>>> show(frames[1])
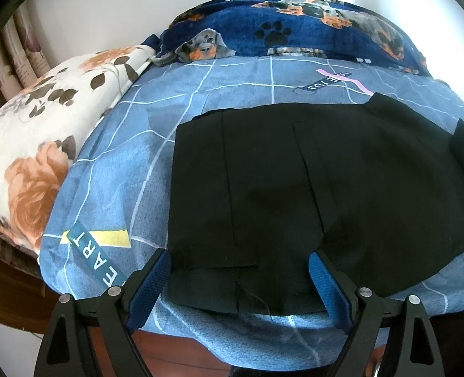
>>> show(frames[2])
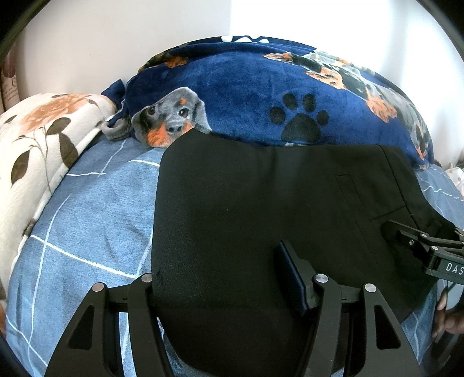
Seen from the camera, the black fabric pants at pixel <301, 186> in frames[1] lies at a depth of 5 inches.
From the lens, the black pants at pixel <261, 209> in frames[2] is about 5 inches away.
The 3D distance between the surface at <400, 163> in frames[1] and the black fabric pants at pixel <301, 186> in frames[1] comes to 4 inches.
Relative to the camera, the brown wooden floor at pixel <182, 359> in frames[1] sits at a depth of 4 inches.
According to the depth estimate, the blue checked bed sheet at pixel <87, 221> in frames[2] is 5 inches from the camera.
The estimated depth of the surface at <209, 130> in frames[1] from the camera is 7 inches.
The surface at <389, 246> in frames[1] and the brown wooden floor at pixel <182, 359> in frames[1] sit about 7 inches from each other.
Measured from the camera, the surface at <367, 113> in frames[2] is 7 inches away.
